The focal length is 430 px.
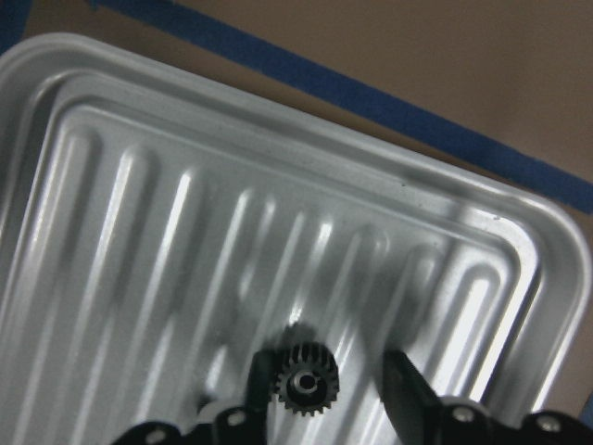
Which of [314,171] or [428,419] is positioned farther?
[314,171]

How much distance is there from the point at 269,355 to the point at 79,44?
0.115 meters

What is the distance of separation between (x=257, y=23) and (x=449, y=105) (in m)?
0.068

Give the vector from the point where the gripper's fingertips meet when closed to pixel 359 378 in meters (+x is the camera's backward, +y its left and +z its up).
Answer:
(0.009, -0.009, 0.003)

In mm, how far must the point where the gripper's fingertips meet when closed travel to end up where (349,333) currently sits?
23

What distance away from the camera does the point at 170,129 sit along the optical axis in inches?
5.54

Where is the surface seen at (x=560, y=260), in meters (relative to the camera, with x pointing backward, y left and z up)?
(-0.142, -0.087, -0.012)

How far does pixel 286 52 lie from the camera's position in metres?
0.140

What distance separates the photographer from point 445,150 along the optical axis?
0.144m

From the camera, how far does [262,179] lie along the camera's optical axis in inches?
5.63

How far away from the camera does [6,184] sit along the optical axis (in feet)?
0.464

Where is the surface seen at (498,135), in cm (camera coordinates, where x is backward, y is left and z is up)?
(-14.3, -6.7, 2.9)

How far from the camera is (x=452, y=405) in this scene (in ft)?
0.383

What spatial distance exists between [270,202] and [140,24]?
0.071 m

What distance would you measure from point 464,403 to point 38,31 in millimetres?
173

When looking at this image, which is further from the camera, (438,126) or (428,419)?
(438,126)

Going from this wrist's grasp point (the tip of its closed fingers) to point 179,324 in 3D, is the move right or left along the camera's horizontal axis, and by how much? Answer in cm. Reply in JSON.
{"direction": "left", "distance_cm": 5.3}

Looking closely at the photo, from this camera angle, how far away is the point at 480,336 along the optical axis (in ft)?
0.491

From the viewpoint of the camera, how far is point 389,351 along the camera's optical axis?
0.150 metres

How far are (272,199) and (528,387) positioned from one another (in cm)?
10.9

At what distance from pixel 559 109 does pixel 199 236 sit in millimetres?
127

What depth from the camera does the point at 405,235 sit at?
0.145 meters

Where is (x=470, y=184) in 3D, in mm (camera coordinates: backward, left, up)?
(-136, -55, 13)
